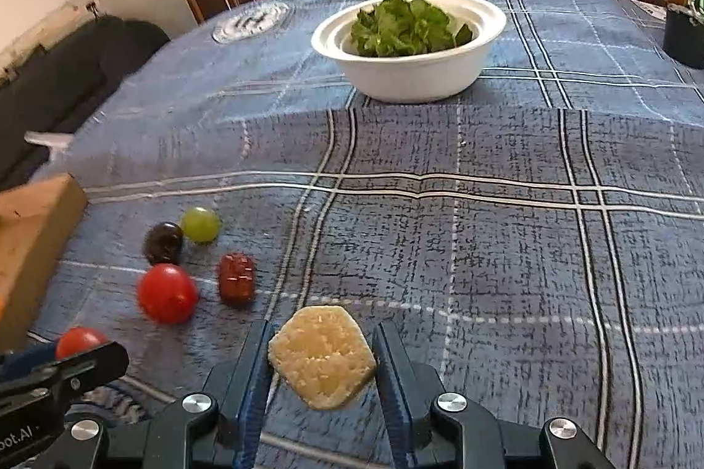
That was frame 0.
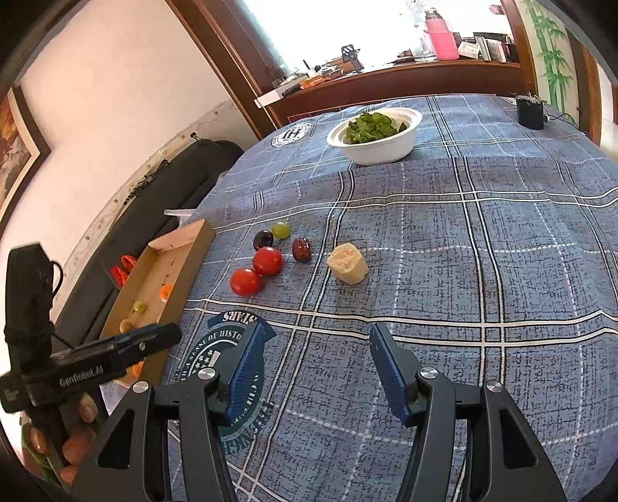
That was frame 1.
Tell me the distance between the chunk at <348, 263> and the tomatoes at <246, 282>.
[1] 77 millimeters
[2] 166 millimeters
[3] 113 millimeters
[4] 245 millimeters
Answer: 3
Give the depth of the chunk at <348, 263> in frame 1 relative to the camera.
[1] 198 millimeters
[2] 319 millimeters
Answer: 1
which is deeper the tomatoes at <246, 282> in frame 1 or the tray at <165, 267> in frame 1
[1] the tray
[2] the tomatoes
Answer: 1
